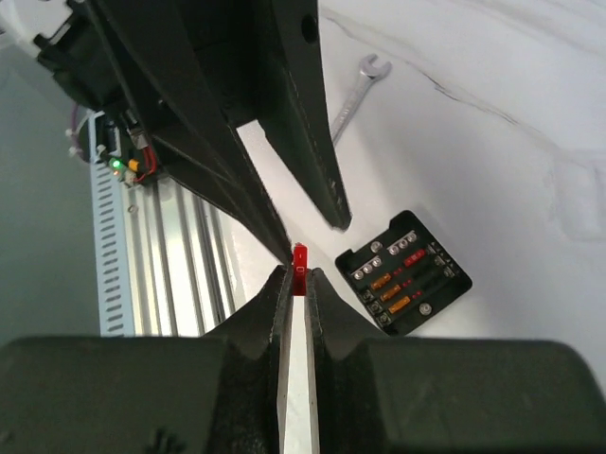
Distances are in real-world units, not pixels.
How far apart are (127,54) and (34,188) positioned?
47.3cm

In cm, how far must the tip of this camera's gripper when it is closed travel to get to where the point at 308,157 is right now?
4.7

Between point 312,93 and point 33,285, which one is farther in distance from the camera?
point 33,285

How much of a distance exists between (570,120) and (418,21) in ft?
0.691

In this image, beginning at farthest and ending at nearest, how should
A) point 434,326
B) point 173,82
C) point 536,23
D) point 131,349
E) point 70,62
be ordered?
1. point 536,23
2. point 70,62
3. point 434,326
4. point 173,82
5. point 131,349

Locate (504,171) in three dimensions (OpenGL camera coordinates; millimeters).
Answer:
(194, 57, -361)

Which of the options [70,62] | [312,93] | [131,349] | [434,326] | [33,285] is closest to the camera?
[131,349]

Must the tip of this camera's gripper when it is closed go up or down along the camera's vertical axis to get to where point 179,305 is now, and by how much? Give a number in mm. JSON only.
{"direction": "down", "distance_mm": 62}

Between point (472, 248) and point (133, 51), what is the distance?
318 millimetres

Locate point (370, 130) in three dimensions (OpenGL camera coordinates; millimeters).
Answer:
(72, 110, -410)

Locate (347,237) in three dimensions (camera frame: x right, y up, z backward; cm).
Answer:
(4.1, -0.8, -37.3)

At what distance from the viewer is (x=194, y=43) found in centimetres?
14.3

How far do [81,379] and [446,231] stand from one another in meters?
0.357

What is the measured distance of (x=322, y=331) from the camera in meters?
0.081

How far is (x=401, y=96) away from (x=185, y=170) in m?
0.317

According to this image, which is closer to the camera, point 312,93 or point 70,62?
point 312,93

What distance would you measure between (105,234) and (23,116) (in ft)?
0.913

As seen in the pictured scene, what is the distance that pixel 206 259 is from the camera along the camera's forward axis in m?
0.401

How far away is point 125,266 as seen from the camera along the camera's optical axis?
16.43 inches

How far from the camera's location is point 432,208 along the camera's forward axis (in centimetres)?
36.4

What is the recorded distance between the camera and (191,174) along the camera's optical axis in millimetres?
173

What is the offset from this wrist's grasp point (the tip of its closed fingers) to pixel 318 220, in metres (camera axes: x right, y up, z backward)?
(0.019, 0.027, -0.237)

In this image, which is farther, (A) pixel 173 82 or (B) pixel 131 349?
(A) pixel 173 82

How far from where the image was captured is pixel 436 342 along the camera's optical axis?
0.112ft

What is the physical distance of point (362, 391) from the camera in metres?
0.032

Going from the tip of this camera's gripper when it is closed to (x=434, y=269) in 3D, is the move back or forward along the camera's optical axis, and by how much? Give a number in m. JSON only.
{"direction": "forward", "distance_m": 0.170}

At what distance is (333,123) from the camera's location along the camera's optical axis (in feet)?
1.384
